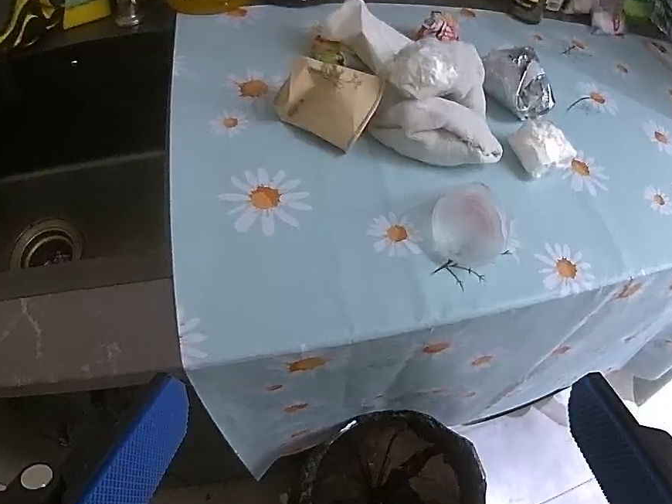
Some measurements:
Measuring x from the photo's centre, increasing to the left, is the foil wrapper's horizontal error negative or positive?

negative

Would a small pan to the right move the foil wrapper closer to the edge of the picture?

no

